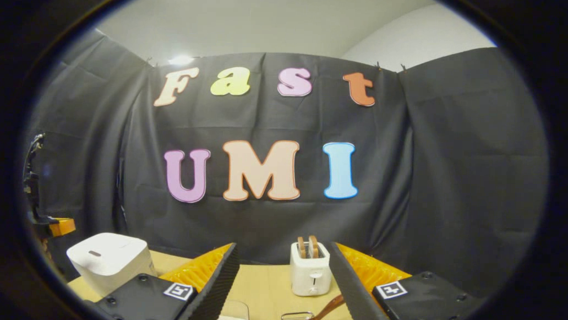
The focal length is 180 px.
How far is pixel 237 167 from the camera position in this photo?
34.82 inches

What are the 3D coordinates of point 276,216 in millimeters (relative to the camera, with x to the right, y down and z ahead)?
(-38, 320, 858)

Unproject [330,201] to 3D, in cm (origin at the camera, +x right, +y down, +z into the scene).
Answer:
(24.2, 24.3, 87.9)

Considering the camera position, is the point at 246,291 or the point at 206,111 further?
the point at 206,111

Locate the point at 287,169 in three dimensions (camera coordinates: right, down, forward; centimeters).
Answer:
(1.5, 5.4, 90.3)

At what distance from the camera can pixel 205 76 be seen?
93.1 centimetres

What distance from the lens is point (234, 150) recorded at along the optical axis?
89.7 centimetres

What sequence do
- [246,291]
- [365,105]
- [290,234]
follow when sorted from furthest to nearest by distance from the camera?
[365,105]
[290,234]
[246,291]

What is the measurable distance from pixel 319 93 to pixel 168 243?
135.8cm

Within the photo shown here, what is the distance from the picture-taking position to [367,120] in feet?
3.226

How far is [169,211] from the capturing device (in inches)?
31.92

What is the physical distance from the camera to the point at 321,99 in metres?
0.989

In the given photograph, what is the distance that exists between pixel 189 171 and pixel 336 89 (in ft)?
3.352

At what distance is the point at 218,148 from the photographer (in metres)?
0.891

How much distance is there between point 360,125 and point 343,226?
0.651 meters

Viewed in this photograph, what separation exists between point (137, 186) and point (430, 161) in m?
1.709

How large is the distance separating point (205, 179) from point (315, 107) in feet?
2.457

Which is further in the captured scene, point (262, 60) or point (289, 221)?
point (262, 60)

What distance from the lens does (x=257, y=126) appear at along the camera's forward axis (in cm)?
93.3

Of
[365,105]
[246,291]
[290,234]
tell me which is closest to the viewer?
[246,291]

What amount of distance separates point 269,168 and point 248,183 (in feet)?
0.439

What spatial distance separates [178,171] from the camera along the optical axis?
0.849 m

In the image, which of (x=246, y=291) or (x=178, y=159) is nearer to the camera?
(x=246, y=291)
